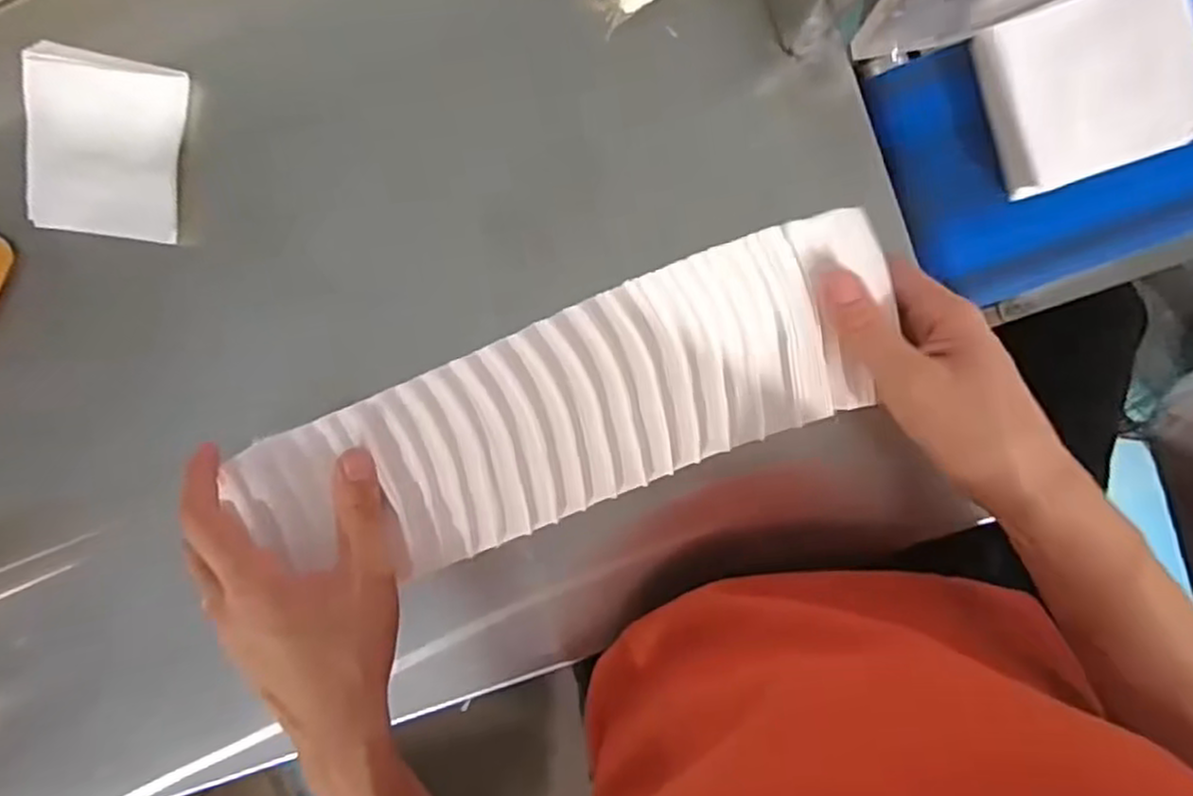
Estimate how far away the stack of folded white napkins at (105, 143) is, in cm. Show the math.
Opposite edges: (102, 54), (102, 237)
True size ≈ 10.9 cm
Size in the image = 237 - 54 = 183 px
Focal length ≈ 750 px
Depth = focal length × true size / size in the image = 750 × 10.9 / 183 = 44.7 cm
